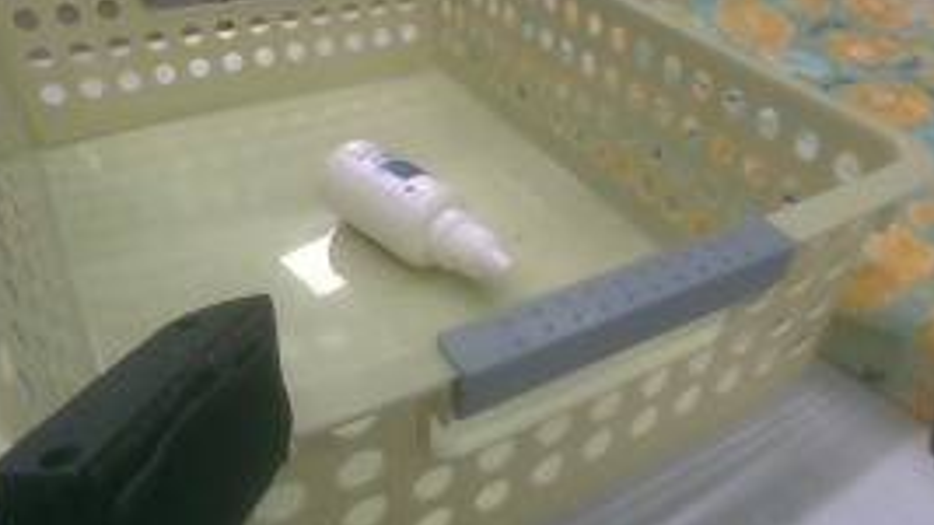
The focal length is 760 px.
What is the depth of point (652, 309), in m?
0.143
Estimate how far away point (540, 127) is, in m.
0.337
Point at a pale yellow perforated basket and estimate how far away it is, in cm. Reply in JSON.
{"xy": [669, 152], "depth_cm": 27.2}
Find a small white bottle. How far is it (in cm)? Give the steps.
Position in the image: (411, 204)
Edge pixels: (392, 254), (440, 180)
Apparent span = √((440 - 392)² + (254 - 180)²) = 88 px
Real span ≈ 3.1 cm
Depth = focal length · real span / apparent span = 760 · 3.1 / 88 = 26.8 cm
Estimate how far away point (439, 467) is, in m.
0.155
